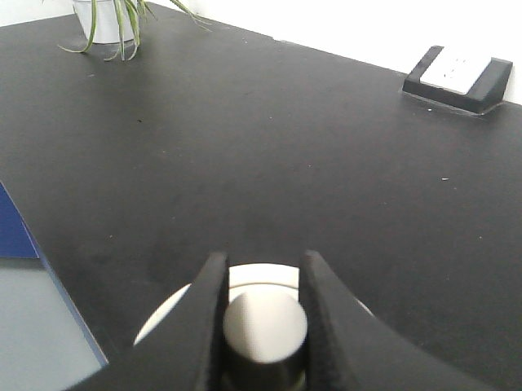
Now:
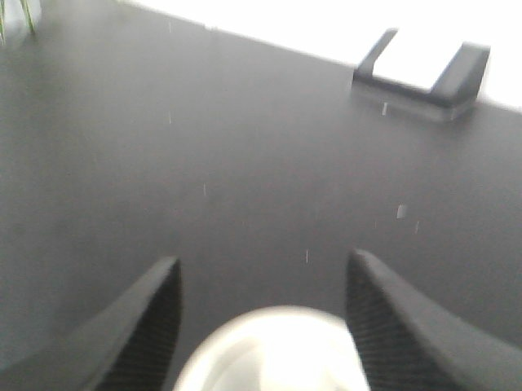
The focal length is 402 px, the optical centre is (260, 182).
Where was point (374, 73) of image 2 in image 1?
[421, 81]
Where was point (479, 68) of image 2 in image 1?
[504, 79]
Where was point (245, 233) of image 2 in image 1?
[342, 193]
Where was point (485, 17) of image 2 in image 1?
[509, 39]
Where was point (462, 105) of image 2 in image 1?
[491, 107]
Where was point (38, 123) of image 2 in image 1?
[179, 122]
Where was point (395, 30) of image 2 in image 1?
[441, 47]
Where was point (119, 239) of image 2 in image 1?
[264, 195]
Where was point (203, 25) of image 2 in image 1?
[271, 39]
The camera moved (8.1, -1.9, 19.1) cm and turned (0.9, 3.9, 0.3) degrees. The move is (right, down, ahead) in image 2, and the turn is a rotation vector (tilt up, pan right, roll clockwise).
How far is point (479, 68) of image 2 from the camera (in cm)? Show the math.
Match in image 1: (504, 79)
Lens distortion: small
Without the rotation = (504, 79) rotated by (-0.9, -3.9, -0.3) degrees = (467, 88)
Disparity in y = 88 - 68 = 20 px
Pixels from centre = 88 - 182 = -94 px
Depth = (focal length * move down - pixels from centre * move ahead) / disparity = (402 * (-1.9) - (-94) * 19.1) / 20 = (-763.8 - (-1795.4)) / 20 = 1031.6 / 20 = 51.6 cm
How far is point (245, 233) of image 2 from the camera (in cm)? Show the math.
Match in image 1: (342, 193)
Lens distortion: small
Without the rotation = (342, 193) rotated by (-0.9, -3.9, -0.3) degrees = (314, 199)
Disparity in x = 314 - 245 = 69 px
Pixels from centre = 314 - 260 = 54 px
Depth = (focal length * move right - pixels from centre * move ahead) / disparity = (402 * 8.1 - 54 * 19.1) / 69 = (3256.2 - 1031.4) / 69 = 2224.8 / 69 = 32.2 cm
